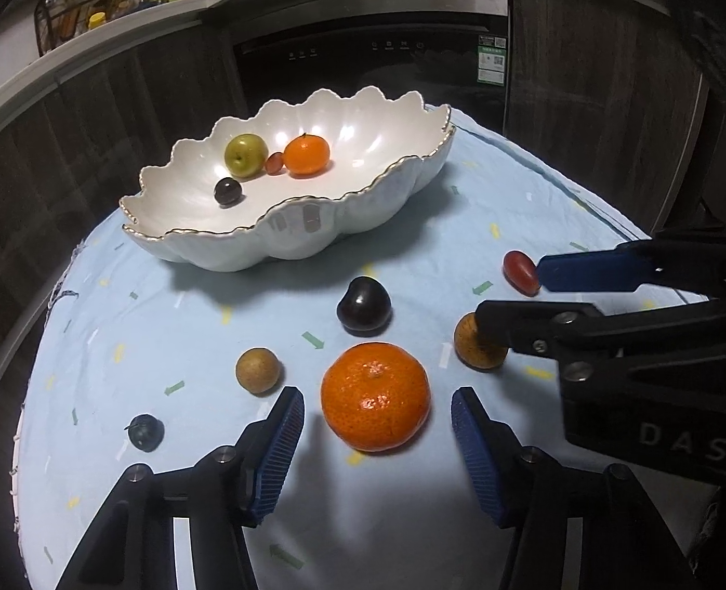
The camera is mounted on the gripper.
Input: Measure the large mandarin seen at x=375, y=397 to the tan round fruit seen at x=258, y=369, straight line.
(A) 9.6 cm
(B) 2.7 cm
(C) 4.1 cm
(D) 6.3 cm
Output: (D)
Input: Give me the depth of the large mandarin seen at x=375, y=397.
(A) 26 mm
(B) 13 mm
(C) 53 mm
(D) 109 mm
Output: (D)
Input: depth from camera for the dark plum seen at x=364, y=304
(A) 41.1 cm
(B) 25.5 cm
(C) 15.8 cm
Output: (C)
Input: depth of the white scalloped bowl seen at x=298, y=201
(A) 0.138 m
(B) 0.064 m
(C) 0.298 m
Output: (A)
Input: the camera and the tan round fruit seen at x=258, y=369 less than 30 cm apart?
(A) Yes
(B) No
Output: (A)
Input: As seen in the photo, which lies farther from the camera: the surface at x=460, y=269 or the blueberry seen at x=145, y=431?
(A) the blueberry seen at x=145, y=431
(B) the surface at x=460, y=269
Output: (B)
